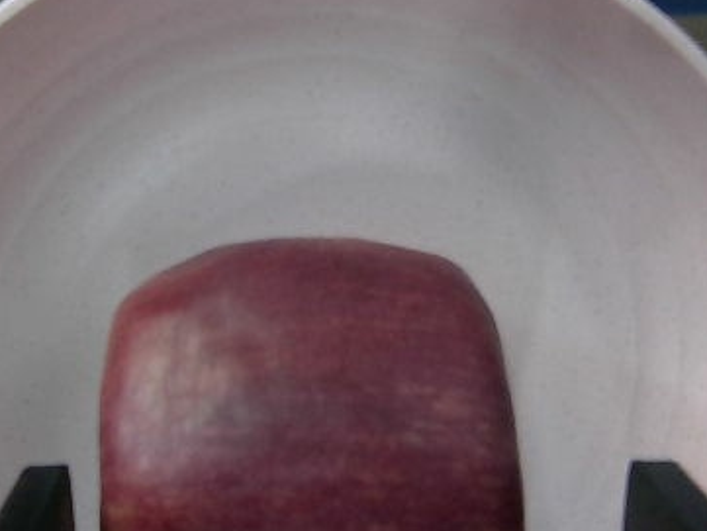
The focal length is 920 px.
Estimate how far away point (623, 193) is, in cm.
18.5
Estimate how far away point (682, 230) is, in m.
0.183
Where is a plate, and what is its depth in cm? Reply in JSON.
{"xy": [402, 73], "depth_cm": 18.0}
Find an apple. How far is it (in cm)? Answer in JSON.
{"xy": [310, 471], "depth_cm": 12.7}
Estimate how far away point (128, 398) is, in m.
0.138
